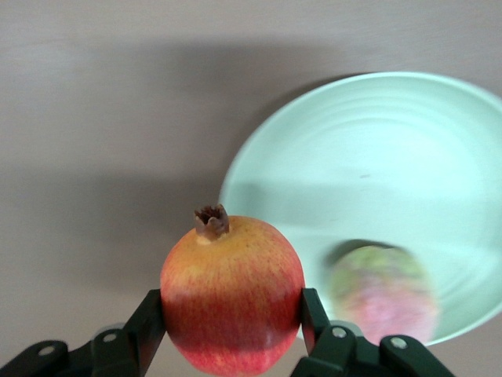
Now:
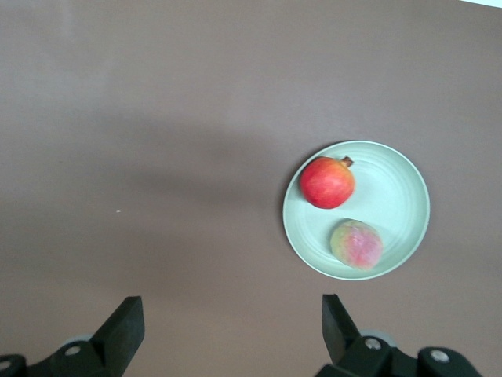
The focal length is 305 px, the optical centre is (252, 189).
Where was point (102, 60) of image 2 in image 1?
out of view
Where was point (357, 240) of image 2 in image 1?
[376, 309]
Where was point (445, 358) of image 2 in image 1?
on the gripper
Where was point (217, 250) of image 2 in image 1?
hidden
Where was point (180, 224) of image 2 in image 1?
[72, 268]
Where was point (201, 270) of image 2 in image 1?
hidden
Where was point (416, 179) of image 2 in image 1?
out of view
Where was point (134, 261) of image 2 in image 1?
[30, 322]
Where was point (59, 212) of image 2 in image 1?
out of view
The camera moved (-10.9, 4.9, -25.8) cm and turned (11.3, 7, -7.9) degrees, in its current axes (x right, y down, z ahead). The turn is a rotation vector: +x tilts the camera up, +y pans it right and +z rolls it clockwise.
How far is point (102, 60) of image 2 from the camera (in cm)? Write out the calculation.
In image 1: out of view, so can't triangulate
Estimated depth: about 48.3 cm
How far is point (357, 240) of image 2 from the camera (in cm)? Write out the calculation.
In image 1: (376, 309)
Lens distortion: small
Corrected for the turn = (376, 309) rotated by (-11.3, -7, 7.9) degrees = (323, 394)
Shift in y = 394 - 240 = 154 px
Pixels from centre = 394 - 189 = 205 px
Depth = (focal length * move down - pixels from centre * move ahead) / shift = (305 * 4.9 - 205 * (-25.8)) / 154 = (1494.5 - (-5289)) / 154 = 6783.5 / 154 = 44.0 cm
